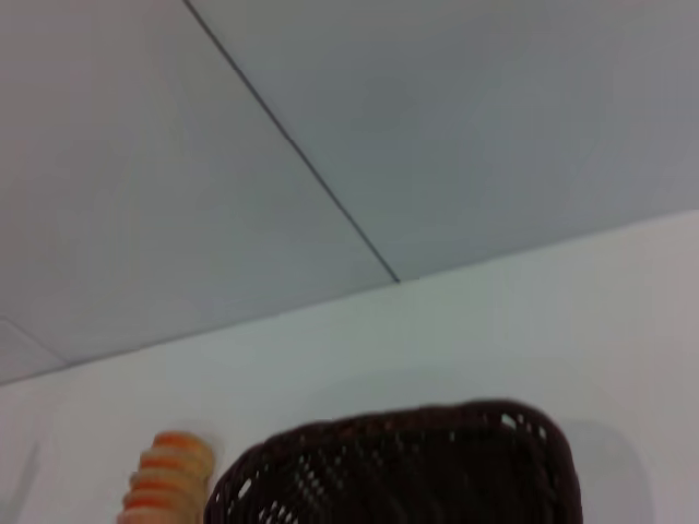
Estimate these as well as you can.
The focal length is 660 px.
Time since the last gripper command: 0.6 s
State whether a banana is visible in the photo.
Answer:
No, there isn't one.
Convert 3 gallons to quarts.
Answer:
3 gallons is equal to 12 quarts.
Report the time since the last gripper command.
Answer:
The last gripper command was 0.6 s ago.
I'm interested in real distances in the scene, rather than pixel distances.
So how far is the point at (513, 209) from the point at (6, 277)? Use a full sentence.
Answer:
The actual distance between the point at (513, 209) and the point at (6, 277) is close to 45.2 cm.
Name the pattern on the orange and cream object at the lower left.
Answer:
Alternating ridged bands
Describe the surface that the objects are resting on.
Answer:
A plain white surface
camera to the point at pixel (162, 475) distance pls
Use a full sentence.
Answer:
From the lens, the point at pixel (162, 475) is about 47.3 cm away.
